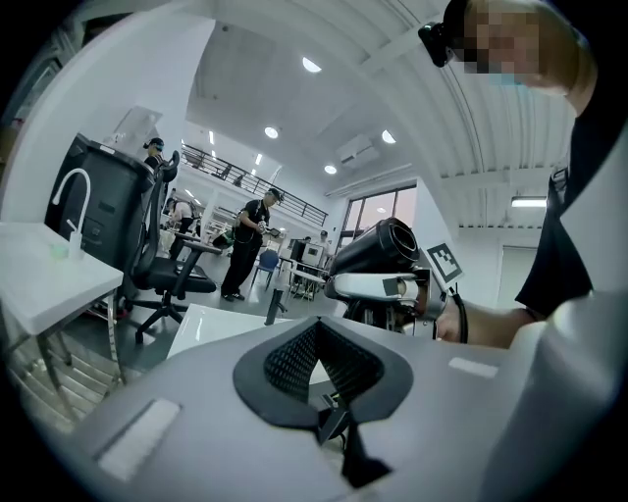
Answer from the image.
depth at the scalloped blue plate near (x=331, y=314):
No scalloped blue plate visible
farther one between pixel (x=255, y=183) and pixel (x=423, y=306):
Pixel (x=255, y=183)
